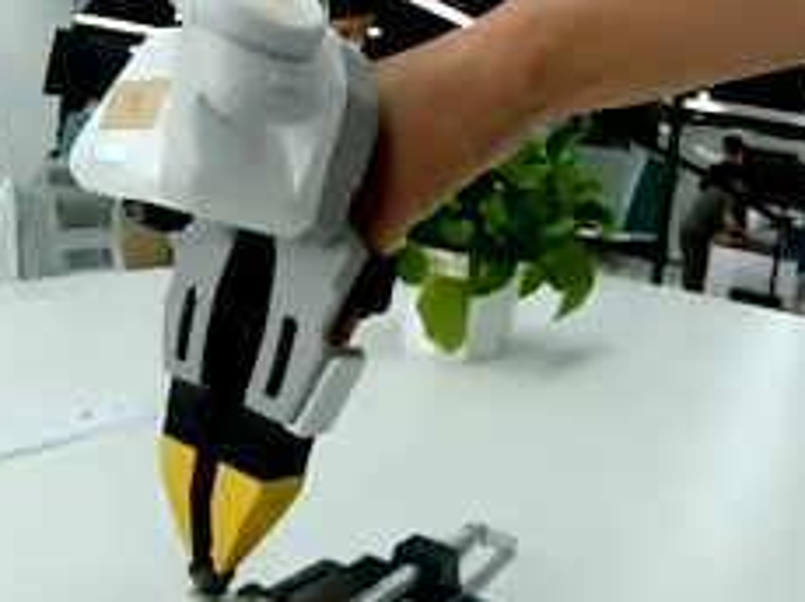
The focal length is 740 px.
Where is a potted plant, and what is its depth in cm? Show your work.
Pixel: (498, 246)
Opposite edges: (417, 300), (602, 199)
Size in the image = sqrt((602 - 417)^2 + (300 - 199)^2) = 211 px
True size ≈ 25.3 cm
Depth = focal length * true size / size in the image = 740 * 25.3 / 211 = 88.7 cm
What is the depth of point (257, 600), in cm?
27.1
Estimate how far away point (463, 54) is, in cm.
22.7
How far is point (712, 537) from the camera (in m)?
0.50
